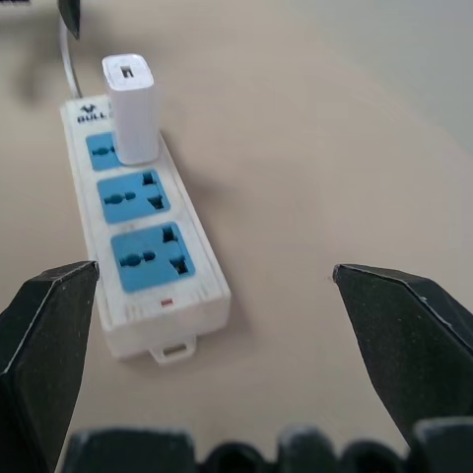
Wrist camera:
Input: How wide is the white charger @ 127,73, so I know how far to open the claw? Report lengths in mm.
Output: about 24 mm
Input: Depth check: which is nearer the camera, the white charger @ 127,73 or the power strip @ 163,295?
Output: the power strip
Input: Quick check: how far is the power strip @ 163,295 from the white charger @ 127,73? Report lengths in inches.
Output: about 4.6 in
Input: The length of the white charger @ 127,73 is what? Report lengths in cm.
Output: about 5.9 cm
